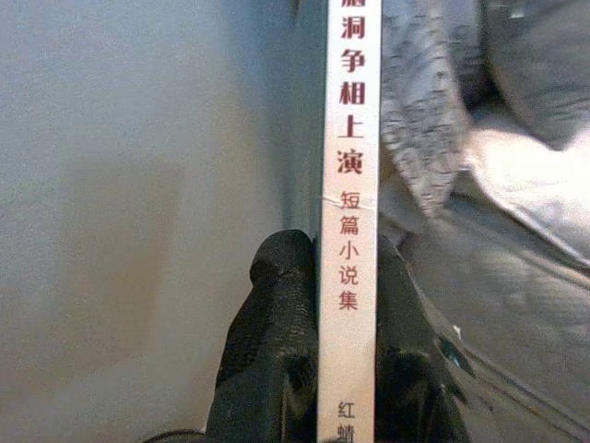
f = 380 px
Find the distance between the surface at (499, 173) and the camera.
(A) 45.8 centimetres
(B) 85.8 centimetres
(A)
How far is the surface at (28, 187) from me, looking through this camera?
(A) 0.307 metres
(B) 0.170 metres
(A)
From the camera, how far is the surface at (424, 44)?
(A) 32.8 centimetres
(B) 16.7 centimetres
(A)
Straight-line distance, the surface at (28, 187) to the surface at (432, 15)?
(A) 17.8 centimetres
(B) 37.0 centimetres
(B)
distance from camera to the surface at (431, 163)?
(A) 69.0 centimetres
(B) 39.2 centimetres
(B)
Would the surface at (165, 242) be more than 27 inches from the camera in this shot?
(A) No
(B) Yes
(A)
